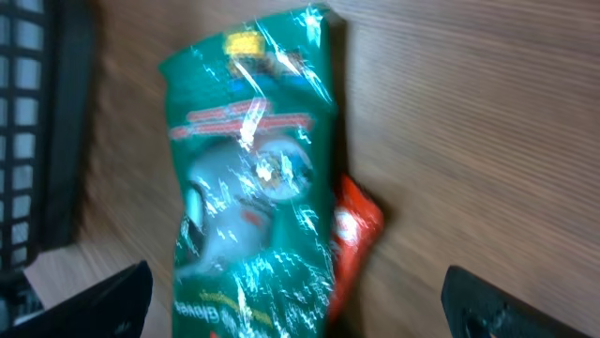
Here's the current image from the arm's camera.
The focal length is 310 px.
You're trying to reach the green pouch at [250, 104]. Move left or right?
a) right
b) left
b) left
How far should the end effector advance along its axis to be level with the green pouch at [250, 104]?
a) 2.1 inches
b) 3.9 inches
b) 3.9 inches
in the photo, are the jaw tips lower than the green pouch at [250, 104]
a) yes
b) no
a) yes
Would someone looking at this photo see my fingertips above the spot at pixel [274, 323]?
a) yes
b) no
a) yes
